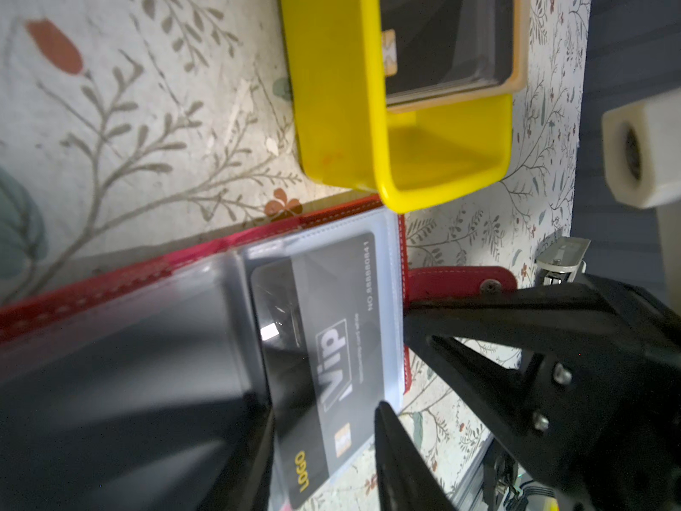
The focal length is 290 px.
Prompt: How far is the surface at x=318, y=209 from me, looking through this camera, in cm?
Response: Measured from the camera, the surface at x=318, y=209 is 11 cm away.

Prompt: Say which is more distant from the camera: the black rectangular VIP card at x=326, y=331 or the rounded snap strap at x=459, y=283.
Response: Of the two, the black rectangular VIP card at x=326, y=331 and the rounded snap strap at x=459, y=283, the farther is the rounded snap strap.

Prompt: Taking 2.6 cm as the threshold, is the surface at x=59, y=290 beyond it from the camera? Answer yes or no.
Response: Yes.

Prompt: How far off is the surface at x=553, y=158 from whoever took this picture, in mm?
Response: The estimated depth of the surface at x=553, y=158 from the camera is 366 mm.

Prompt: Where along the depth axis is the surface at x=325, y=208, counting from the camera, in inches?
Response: From the viewpoint of this photo, the surface at x=325, y=208 is 4 in away.

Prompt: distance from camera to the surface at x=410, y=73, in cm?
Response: Measured from the camera, the surface at x=410, y=73 is 9 cm away.

